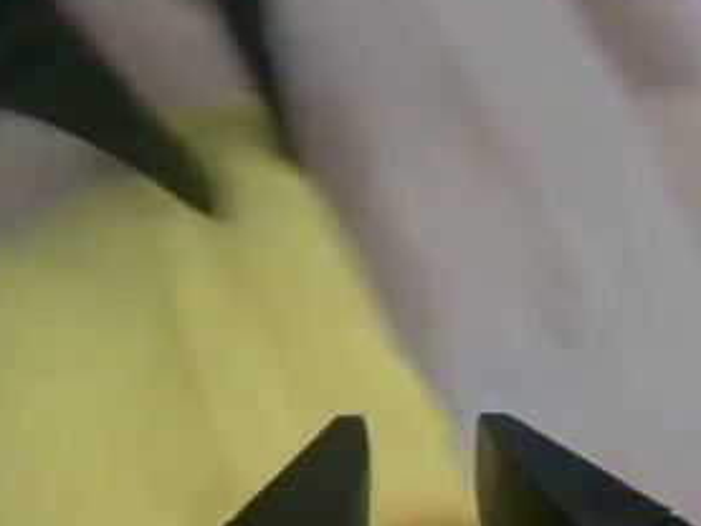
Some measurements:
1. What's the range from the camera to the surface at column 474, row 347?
The depth is 24.2 centimetres.
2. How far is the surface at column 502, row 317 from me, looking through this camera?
The camera is 24.7 centimetres from the surface at column 502, row 317.
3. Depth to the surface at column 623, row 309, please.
The depth is 25.0 centimetres.
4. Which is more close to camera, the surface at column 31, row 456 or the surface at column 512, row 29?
The surface at column 31, row 456 is in front.
